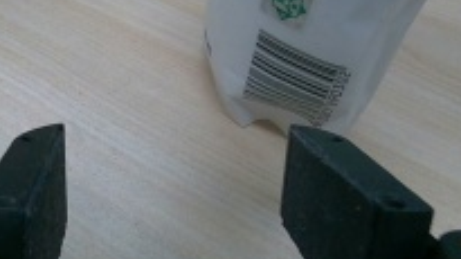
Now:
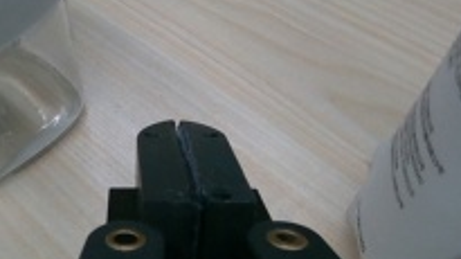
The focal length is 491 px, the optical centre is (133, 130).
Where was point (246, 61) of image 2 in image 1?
out of view
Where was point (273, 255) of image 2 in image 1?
on the gripper
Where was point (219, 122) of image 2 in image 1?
out of view
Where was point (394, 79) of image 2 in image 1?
out of view
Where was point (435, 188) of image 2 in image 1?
out of view
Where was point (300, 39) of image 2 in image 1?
out of view
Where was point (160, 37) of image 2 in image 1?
out of view
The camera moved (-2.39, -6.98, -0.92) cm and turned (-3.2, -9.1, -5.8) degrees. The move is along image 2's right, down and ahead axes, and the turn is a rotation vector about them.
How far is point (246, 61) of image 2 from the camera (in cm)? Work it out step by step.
Match in image 1: out of view, so can't triangulate
Depth by eye ≈ 23.7 cm
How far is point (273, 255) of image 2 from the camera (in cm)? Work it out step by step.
Match in image 1: it moves with the camera, so can't triangulate
Depth by eye ≈ 6.8 cm
